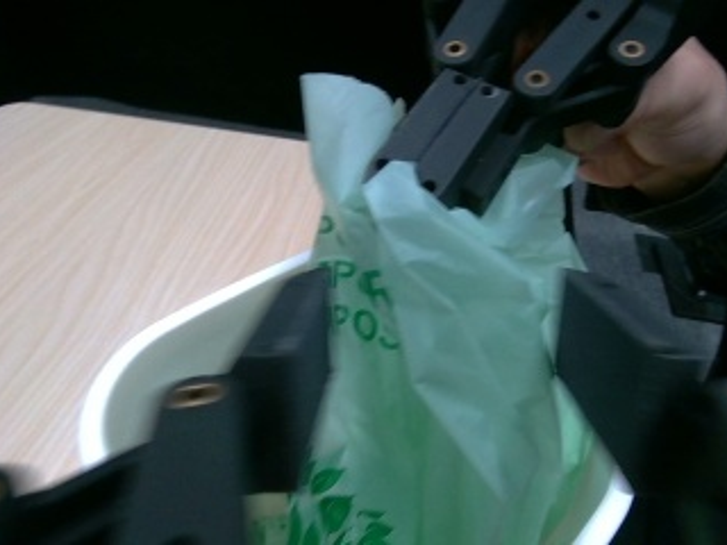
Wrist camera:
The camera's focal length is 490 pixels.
Distance of the bin seen at (182, 341) from the lens?
Answer: around 16.1 cm
Distance of the bag seen at (455, 341) from the lens?
Answer: around 9.4 cm
Distance of the point at (12, 189) from the lens?
Answer: around 46.6 cm
